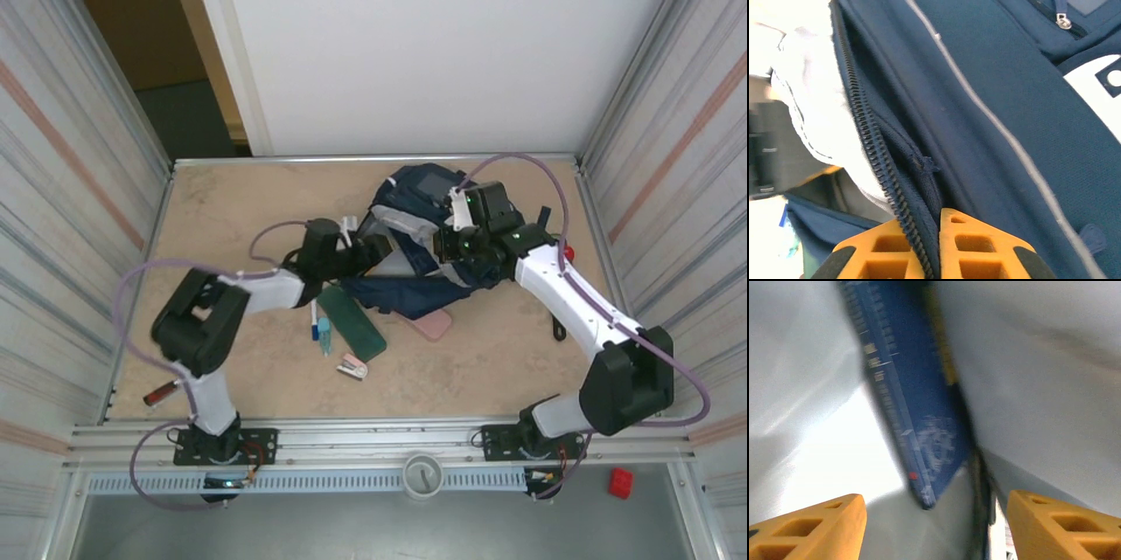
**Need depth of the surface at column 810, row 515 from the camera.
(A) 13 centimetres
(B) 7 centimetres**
B

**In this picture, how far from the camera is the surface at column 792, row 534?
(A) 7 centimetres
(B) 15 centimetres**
A

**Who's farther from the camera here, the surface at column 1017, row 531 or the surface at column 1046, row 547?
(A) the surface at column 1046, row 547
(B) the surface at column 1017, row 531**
B

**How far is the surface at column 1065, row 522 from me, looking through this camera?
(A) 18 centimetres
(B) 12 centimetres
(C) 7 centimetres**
C

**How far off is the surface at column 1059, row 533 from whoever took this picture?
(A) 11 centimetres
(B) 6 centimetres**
B

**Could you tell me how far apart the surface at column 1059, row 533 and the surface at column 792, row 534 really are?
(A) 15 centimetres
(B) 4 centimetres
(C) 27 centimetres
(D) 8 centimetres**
D

